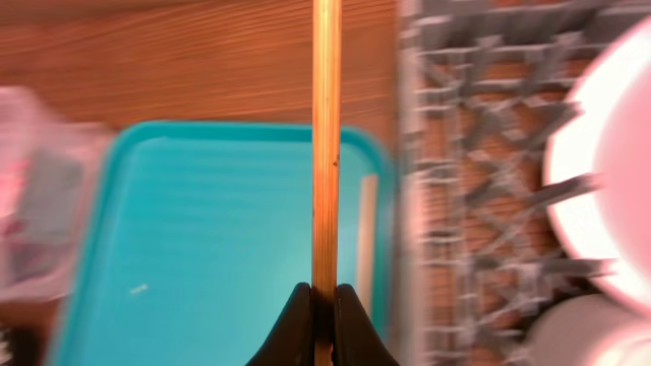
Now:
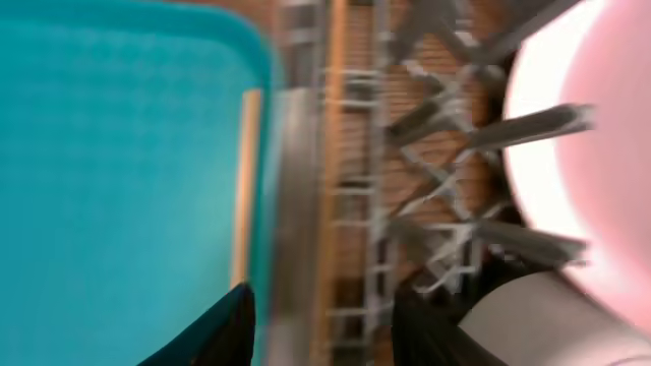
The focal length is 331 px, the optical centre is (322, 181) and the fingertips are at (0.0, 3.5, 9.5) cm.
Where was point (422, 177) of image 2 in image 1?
[492, 230]
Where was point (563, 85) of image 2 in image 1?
[593, 161]
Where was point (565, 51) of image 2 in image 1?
[586, 138]
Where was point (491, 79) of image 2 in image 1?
[533, 160]
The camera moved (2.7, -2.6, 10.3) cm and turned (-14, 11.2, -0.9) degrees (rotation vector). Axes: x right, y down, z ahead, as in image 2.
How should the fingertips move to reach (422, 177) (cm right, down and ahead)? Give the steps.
Same point in image 1: (492, 230)
Lens distortion: small
With the camera's turn undone = (492, 230) rotated by (14, -11.2, 0.9) degrees = (416, 150)
Parallax in y = 150 - 177 = -27 px
Pixels from centre = 150 - 181 = -31 px
Depth = (focal length · move down - pixels from centre · move ahead) / parallax = (331 · (-2.6) - (-31) · 10.3) / (-27) = (-860.6 - (-319.3)) / (-27) = -541.3 / (-27) = 20.0 cm
Right of the camera = (x - centre x) · depth / focal length = (422 - 322) · 20.0 / 331 = 6.0 cm
Down from the camera = (y - centre y) · depth / focal length = (177 - 181) · 20.0 / 331 = -0.2 cm
Offset = (right, down, depth) - fingertips = (6.0, -0.2, 20.0) - (0.0, 3.5, 9.5) = (6.0, -3.7, 10.5) cm
Between the fingers? no
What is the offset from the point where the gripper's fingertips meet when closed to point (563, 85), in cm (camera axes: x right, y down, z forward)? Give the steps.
Same point in image 1: (593, 161)
Lens distortion: small
With the camera's turn undone = (593, 161) rotated by (14, -11.2, 0.9) degrees = (508, 88)
Parallax in x = 508 - 563 = -55 px
Pixels from centre = 508 - 322 = 186 px
Depth = (focal length · move right - pixels from centre · move ahead) / parallax = (331 · 2.7 - 186 · 10.3) / (-55) = (893.7 - 1915.8) / (-55) = -1022.1 / (-55) = 18.6 cm
Right of the camera = (x - centre x) · depth / focal length = (563 - 322) · 18.6 / 331 = 13.5 cm
Down from the camera = (y - centre y) · depth / focal length = (85 - 181) · 18.6 / 331 = -5.4 cm
Offset = (right, down, depth) - fingertips = (13.5, -5.4, 18.6) - (0.0, 3.5, 9.5) = (13.5, -8.9, 9.1) cm
Between the fingers? no
